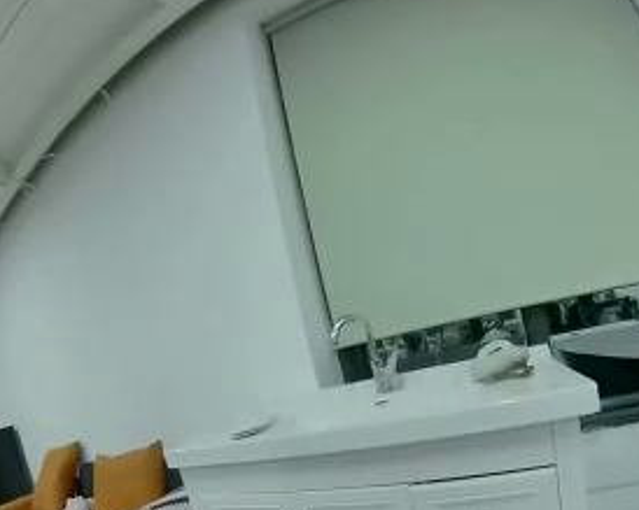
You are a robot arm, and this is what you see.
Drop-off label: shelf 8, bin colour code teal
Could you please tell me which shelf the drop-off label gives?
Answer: The drop-off label gives shelf 8.
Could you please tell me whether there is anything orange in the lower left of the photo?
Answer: Yes, there are orange cushion-like items in the lower left.
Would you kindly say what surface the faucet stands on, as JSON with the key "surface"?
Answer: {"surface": "white countertop"}
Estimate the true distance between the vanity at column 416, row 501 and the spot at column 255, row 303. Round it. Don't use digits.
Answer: ninety-nine centimetres
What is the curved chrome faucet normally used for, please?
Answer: Dispensing water
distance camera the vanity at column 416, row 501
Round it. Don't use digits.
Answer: fifty-six centimetres
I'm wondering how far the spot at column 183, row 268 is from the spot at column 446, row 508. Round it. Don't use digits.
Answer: one hundred forty-five centimetres
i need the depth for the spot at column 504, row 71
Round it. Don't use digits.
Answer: one hundred thirty-one centimetres
